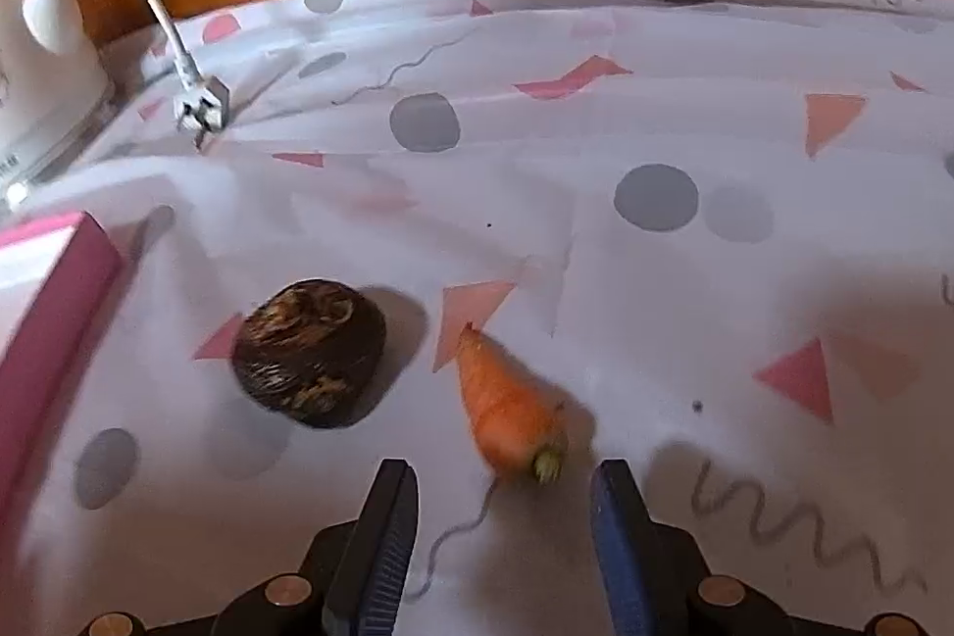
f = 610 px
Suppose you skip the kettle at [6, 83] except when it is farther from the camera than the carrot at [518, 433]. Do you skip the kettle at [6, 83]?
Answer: no
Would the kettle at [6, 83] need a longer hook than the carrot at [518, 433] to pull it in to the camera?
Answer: yes
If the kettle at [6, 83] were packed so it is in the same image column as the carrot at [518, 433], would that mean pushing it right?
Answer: yes
